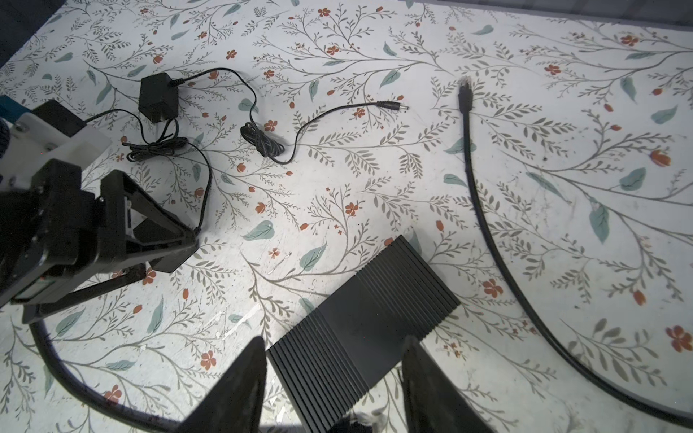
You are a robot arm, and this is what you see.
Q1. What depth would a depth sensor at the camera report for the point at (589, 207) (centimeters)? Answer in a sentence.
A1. It's 21.9 cm away.

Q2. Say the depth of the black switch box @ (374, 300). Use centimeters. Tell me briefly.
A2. Depth: 18.9 cm.

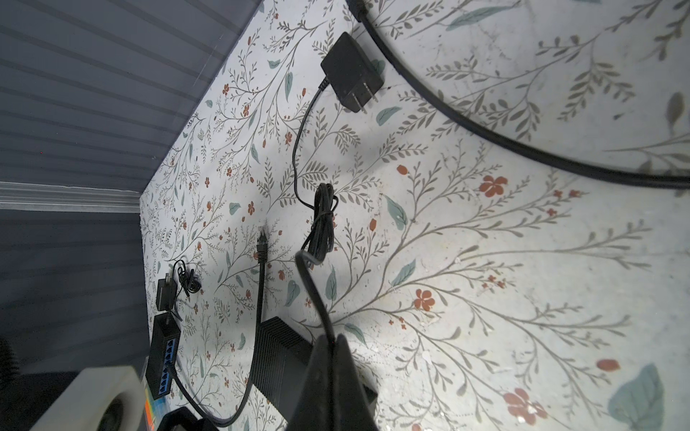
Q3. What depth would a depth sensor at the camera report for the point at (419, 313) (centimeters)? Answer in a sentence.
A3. It's 18.5 cm away.

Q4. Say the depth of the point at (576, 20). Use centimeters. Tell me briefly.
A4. Depth: 13.5 cm.

